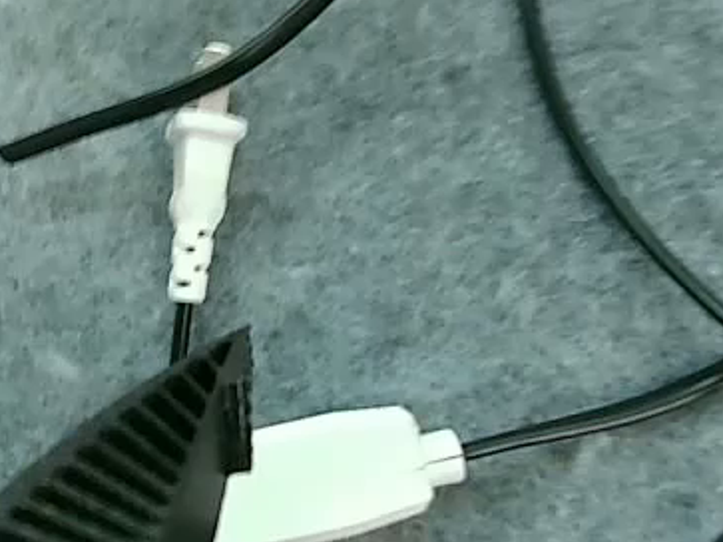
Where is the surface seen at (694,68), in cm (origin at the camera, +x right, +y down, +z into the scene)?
(6.9, -4.2, 19.0)

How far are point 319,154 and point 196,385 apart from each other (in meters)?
0.09

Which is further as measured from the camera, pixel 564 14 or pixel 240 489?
pixel 564 14

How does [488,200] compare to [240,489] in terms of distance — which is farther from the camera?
[488,200]

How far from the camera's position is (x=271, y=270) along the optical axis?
0.626ft

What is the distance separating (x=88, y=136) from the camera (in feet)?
0.62

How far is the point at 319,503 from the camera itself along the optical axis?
6.11 inches

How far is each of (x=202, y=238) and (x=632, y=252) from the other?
0.09 metres

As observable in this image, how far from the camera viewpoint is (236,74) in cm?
17.9

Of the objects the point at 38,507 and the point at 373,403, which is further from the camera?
the point at 373,403

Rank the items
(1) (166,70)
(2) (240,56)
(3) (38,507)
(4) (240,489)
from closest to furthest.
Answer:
(3) (38,507), (4) (240,489), (2) (240,56), (1) (166,70)

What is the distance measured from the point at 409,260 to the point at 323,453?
1.93 inches

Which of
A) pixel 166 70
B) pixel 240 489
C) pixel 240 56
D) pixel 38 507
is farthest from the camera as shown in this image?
pixel 166 70

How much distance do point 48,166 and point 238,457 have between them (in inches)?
4.28

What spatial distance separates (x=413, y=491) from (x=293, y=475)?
0.067 feet

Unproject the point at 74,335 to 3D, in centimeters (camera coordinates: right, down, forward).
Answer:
(-6.2, 1.4, 19.2)

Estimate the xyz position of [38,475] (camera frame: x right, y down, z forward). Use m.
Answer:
(-0.035, 0.022, 0.096)

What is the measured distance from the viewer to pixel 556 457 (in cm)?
18.0

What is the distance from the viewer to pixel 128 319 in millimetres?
192

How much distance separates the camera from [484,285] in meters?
0.19

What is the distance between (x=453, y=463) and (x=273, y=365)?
0.04 m

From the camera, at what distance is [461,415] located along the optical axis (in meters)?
0.18

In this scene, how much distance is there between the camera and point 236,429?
11.9cm
